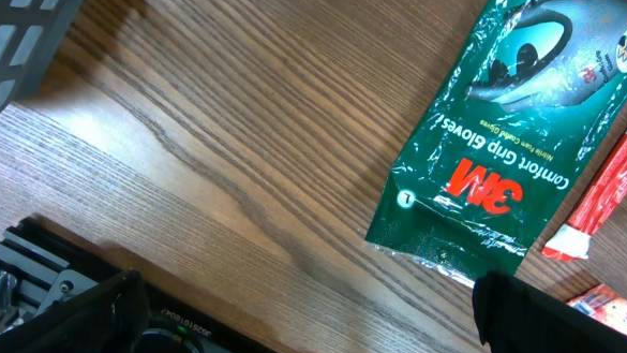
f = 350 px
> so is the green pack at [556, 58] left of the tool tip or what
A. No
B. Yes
A. No
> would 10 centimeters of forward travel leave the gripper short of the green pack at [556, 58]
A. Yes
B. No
A. Yes
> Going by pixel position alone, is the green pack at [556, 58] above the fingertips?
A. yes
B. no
A. yes
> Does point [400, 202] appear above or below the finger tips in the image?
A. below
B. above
B. above
